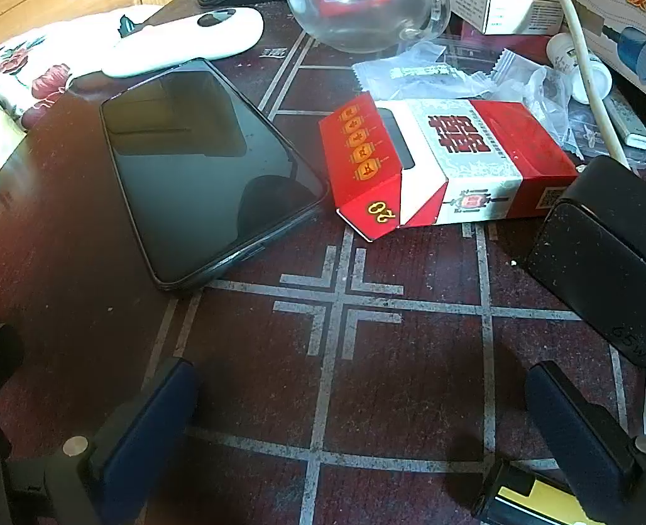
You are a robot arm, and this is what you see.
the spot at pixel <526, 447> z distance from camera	11.0 centimetres
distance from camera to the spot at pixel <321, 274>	15.8 centimetres
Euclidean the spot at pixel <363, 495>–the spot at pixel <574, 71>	27.2 centimetres
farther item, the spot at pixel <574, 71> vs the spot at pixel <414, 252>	The spot at pixel <574, 71>
